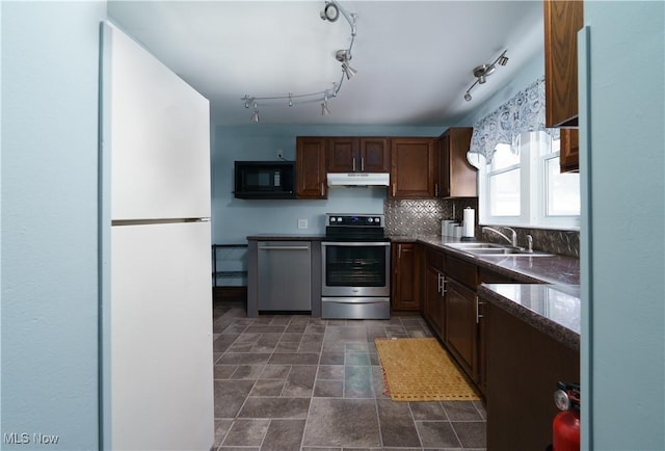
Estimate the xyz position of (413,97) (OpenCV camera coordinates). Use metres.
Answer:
(0.85, -1.35, 3.12)

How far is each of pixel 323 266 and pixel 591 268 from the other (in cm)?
306

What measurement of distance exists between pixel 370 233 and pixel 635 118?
11.1 feet

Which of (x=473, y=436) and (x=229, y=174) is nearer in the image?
(x=473, y=436)

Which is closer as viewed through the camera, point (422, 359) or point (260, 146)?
point (422, 359)

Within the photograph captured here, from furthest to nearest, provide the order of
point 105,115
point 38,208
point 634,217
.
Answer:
point 105,115 → point 38,208 → point 634,217

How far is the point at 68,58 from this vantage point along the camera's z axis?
63 cm

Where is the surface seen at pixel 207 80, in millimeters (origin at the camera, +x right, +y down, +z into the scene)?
(-1167, -1351, 2768)

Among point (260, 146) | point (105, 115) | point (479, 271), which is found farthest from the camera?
point (260, 146)

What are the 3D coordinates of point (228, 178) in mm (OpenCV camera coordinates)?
(-1494, -677, 4250)

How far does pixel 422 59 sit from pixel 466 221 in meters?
1.78

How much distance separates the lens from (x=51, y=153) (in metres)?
0.58

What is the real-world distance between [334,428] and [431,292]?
178 cm

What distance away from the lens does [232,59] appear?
7.86ft

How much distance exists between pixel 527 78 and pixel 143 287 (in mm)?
3038

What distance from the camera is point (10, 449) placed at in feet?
1.59

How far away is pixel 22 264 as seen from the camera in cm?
52

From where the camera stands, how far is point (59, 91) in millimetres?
602

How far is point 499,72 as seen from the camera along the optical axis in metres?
2.59

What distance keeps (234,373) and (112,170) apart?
1.96 metres

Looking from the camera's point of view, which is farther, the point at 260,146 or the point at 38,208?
the point at 260,146

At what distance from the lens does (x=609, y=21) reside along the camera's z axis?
0.48m

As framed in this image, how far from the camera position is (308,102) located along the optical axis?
130 inches
